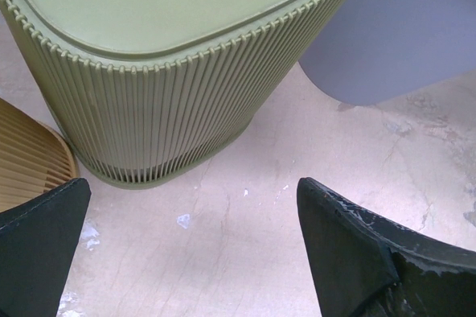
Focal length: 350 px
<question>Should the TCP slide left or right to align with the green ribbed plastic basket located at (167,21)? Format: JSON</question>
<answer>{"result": "left"}</answer>
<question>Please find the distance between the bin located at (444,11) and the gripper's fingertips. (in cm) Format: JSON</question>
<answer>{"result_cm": 26.2}</answer>
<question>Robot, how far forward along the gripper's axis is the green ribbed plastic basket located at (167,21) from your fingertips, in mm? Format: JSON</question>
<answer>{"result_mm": 48}</answer>
